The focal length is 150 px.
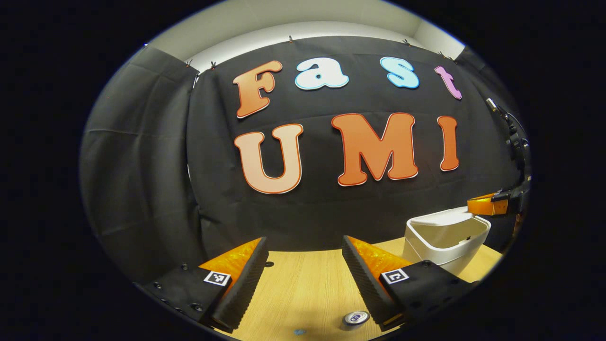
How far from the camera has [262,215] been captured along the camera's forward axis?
0.614 meters

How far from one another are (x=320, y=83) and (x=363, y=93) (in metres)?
0.185

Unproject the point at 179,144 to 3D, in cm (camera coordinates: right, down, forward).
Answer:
(-62.8, -17.3, 56.8)

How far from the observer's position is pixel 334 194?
0.557 meters

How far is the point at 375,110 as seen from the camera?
501 mm

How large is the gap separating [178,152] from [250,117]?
0.419 meters

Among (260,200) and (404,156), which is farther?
(260,200)

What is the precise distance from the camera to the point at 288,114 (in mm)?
566

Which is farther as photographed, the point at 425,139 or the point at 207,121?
the point at 207,121

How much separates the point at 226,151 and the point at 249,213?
1.129 feet

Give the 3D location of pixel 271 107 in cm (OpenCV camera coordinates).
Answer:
(-13.2, -32.6, 58.4)

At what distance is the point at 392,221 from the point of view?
53.9cm

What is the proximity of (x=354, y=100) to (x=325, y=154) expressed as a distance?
0.280 meters

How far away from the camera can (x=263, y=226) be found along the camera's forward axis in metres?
0.617

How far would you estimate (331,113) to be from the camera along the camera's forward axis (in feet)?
1.741

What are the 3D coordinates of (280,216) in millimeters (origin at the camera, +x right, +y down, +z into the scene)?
(-94, 200, 602)

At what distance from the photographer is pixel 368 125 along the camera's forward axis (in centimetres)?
50.7

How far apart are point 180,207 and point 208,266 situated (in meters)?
0.657

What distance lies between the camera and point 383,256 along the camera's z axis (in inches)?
3.61

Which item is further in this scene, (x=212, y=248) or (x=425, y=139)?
(x=212, y=248)

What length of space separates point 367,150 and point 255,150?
44.2cm
